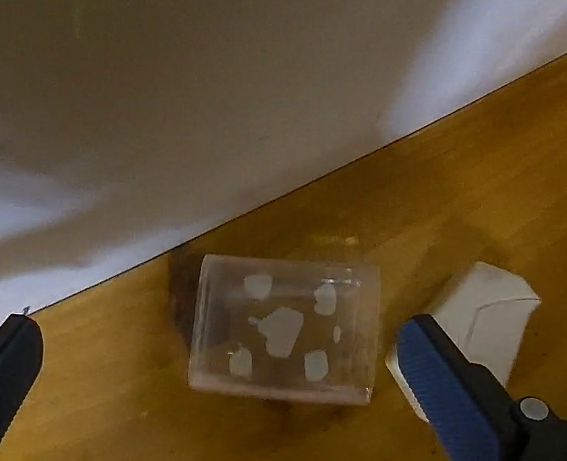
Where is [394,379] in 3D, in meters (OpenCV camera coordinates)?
(0.041, 0.053, 0.142)

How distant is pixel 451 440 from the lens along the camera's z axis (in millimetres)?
80

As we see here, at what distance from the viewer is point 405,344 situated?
10.9cm

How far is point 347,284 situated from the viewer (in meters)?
0.143

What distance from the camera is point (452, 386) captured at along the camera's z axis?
0.084 m

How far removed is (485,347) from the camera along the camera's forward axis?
0.436 feet

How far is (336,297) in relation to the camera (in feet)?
0.465

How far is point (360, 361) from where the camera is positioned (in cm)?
13.8

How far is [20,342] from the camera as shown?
8.7 centimetres

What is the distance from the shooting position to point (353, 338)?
0.139m
